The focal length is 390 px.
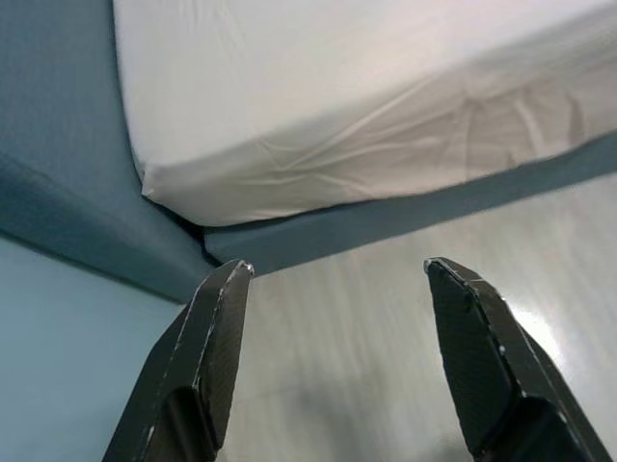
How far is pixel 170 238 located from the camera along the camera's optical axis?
55.7 centimetres

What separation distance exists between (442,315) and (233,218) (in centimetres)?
52.8

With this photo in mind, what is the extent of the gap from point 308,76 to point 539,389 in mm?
473

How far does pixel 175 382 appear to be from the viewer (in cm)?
6.7

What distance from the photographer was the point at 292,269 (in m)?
0.833

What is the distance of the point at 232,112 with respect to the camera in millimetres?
498

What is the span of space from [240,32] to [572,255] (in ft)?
2.289

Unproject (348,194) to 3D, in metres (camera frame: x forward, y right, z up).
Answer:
(0.577, 0.048, 0.051)

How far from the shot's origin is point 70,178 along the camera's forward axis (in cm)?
38.6

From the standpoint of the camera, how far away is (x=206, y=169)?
50.6 centimetres

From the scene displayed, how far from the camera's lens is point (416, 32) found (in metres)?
0.462

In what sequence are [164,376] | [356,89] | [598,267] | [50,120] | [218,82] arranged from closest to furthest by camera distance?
1. [164,376]
2. [50,120]
3. [356,89]
4. [218,82]
5. [598,267]

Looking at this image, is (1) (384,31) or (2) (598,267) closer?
(1) (384,31)

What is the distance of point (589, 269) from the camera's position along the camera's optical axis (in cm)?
72.9

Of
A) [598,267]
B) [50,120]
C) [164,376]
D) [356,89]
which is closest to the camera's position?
[164,376]

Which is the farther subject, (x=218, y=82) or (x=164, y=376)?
(x=218, y=82)

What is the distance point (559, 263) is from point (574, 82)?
0.387 metres

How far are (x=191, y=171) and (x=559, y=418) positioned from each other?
495mm

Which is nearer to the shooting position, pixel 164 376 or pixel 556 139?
pixel 164 376

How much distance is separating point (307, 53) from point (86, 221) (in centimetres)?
32.8

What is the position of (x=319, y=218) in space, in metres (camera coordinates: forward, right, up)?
(0.641, 0.007, 0.019)

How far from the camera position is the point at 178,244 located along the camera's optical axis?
1.890 feet

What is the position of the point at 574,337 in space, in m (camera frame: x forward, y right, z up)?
(0.686, 0.447, -0.186)
